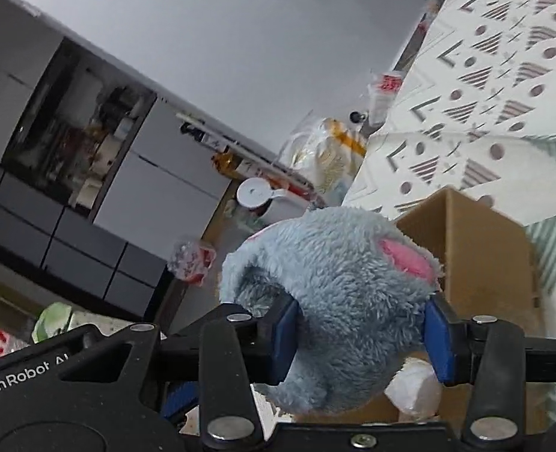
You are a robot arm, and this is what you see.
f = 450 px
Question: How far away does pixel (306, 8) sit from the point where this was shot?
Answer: About 1.34 metres.

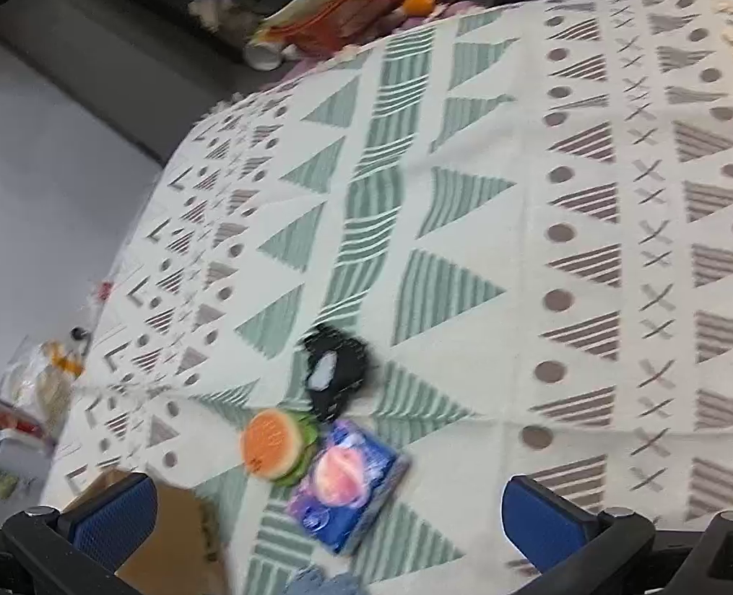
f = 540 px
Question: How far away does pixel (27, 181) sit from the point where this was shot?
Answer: About 1.29 metres.

